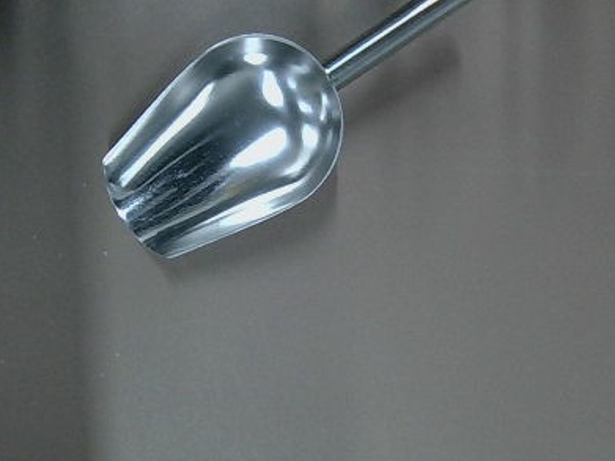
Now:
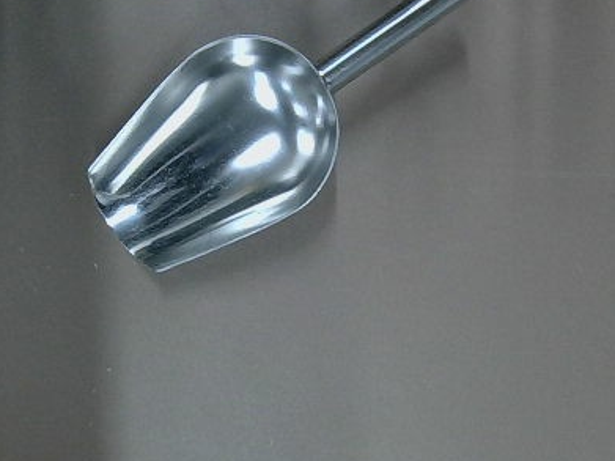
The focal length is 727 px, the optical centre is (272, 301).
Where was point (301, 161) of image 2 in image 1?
[306, 155]
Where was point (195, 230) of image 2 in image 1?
[203, 219]
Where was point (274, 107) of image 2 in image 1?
[280, 104]
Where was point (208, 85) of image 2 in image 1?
[218, 83]
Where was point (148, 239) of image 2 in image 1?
[157, 229]
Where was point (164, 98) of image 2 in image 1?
[176, 94]
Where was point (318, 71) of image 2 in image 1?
[324, 69]
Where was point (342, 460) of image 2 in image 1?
[339, 445]
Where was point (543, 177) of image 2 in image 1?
[531, 175]
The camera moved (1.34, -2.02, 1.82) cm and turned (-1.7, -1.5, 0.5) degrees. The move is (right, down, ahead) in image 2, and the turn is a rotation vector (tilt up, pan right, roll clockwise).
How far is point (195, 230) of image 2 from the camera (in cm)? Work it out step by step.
In image 1: (203, 219)
Lens distortion: small
Without the rotation = (203, 219) rotated by (1.7, 1.5, -0.5) degrees = (221, 198)
Shift in y = 198 - 230 = -32 px
Pixels from centre = 198 - 301 = -103 px
Depth = (focal length * move down - pixels from centre * move ahead) / shift = (727 * (-2.02) - (-103) * 1.82) / (-32) = (-1468.54 - (-187.46)) / (-32) = -1281.08 / (-32) = 40.0 cm
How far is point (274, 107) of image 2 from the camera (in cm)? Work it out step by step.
In image 1: (280, 104)
Lens distortion: small
Without the rotation = (280, 104) rotated by (1.7, 1.5, -0.5) degrees = (297, 80)
Shift in y = 80 - 107 = -27 px
Pixels from centre = 80 - 301 = -221 px
Depth = (focal length * move down - pixels from centre * move ahead) / shift = (727 * (-2.02) - (-221) * 1.82) / (-27) = (-1468.54 - (-402.22)) / (-27) = -1066.32 / (-27) = 39.5 cm
